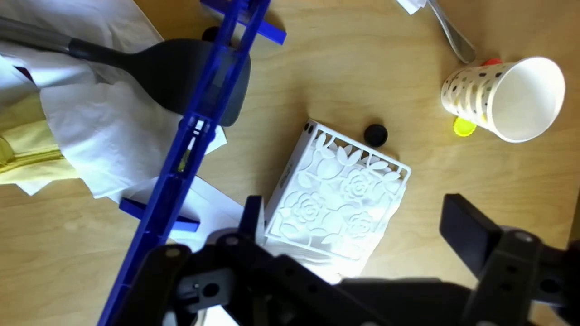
(1) Looking at this photo, what's the depth of pixel column 104, row 121 (centimeters)? Tell me briefly.
Solution: I'd say 33.6 cm.
(2) Which sits in front relative to the camera, pixel column 176, row 85 or pixel column 104, row 215? Tell me briefly.
Solution: That's pixel column 176, row 85.
(3) From where this photo was taken, how far away is pixel column 152, row 117 (centimeters)? Tell me briefly.
Solution: The depth is 35.3 cm.
(4) Estimate the camera's range to pixel column 544, row 139. In centimeters, please. Tell me briefly.
Solution: Maybe 50.8 cm.
(5) For my depth test, please say which of pixel column 543, row 269 and pixel column 108, row 176 is the farther object. Tell me briefly.
Solution: Pixel column 108, row 176 sits farther back.
(6) What's the 3D distance pixel column 544, row 139 to pixel column 104, row 215 (centimeters)? Tell me briefly.
Solution: The distance is about 63.9 cm.
